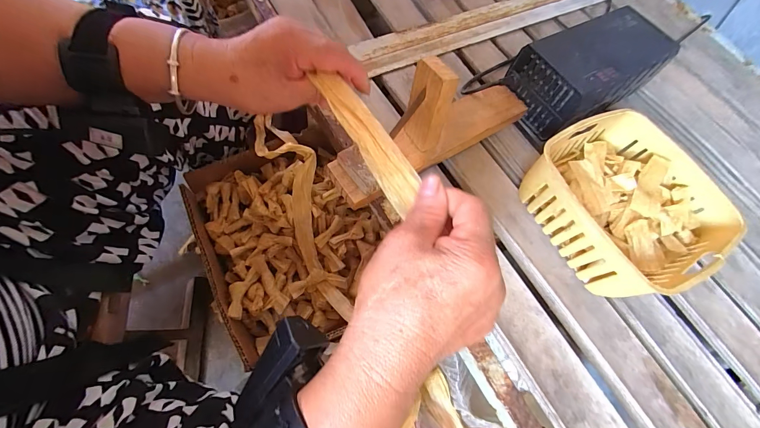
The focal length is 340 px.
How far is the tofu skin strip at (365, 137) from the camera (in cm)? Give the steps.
Endpoints: (318, 72), (408, 211)
True span ≈ 12.4 cm
Span in the image = √((408 - 318)² + (211 - 72)²) = 166 px
Depth = focal length · true span / span in the image = 340 · 12.4 / 166 = 25.4 cm
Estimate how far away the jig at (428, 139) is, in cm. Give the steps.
Endpoints: (338, 184), (507, 87)
True span ≈ 22.0 cm
Span in the image = √((507 - 338)² + (184 - 87)²) = 195 px
Depth = focal length · true span / span in the image = 340 · 22.0 / 195 = 38.4 cm
